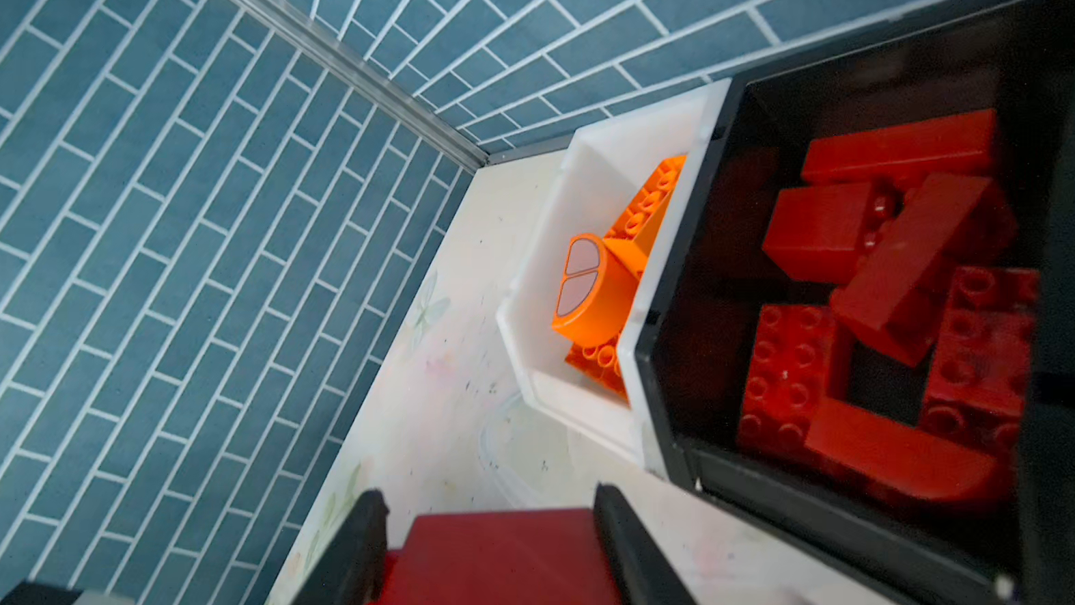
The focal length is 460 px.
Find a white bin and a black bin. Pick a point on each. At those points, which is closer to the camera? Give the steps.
White bin: at (620, 148), depth ≈ 30.9 cm
Black bin: at (994, 575), depth ≈ 11.7 cm
Depths: 11.7 < 30.9
Closer: black bin
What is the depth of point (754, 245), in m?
0.224
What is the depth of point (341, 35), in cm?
61.9
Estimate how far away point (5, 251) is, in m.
0.518
